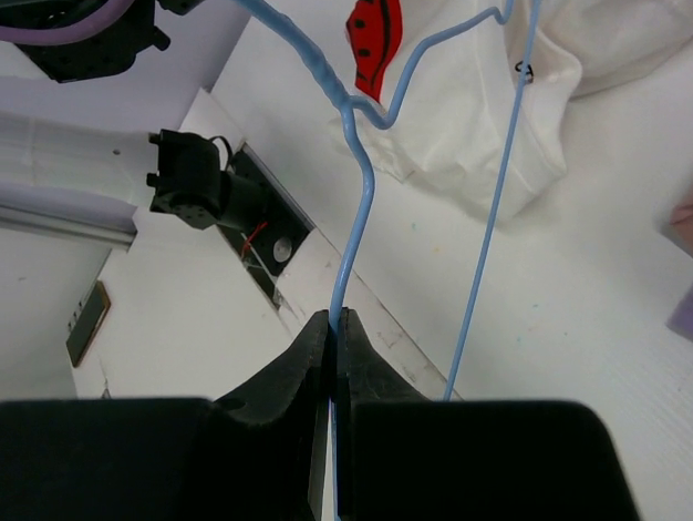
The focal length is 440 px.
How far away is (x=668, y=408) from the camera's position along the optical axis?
265 millimetres

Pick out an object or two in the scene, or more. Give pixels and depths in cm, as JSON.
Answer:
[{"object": "t-shirt", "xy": [472, 136], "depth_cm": 29.3}]

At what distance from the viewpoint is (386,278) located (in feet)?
1.37

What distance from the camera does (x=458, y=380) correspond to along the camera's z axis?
0.36 meters

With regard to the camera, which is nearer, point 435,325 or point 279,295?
point 435,325

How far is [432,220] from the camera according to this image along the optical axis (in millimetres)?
396

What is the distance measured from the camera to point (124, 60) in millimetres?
264

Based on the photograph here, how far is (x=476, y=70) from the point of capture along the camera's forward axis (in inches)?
10.82

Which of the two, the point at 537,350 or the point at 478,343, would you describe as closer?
the point at 537,350

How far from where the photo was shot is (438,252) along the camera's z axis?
38.7 cm

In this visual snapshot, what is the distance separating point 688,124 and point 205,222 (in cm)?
43.2

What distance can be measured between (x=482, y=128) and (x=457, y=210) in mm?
105

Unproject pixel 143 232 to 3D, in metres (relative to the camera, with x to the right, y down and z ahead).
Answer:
(-0.359, -0.050, 0.775)

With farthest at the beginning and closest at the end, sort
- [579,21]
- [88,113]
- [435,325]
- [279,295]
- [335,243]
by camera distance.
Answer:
1. [88,113]
2. [279,295]
3. [335,243]
4. [435,325]
5. [579,21]

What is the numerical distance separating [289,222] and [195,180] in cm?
11.8

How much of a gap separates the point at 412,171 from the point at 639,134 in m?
0.18

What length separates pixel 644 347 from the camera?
27.8 centimetres

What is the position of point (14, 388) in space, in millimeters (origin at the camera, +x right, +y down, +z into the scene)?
(-706, 272, 929)
